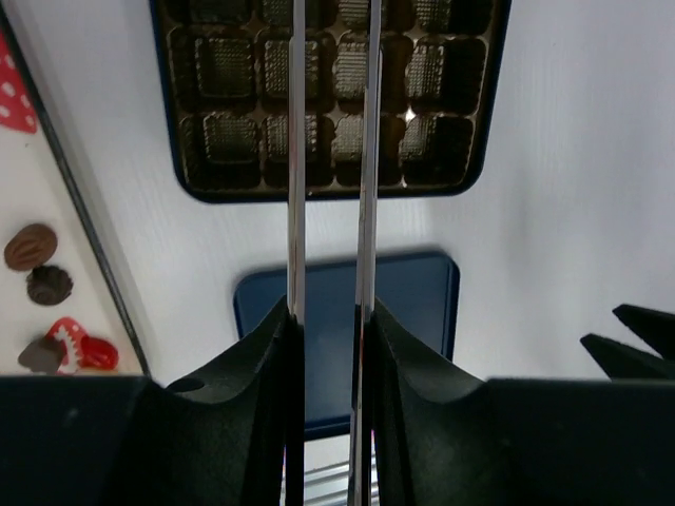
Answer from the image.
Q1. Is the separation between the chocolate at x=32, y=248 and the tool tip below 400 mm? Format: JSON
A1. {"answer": true}

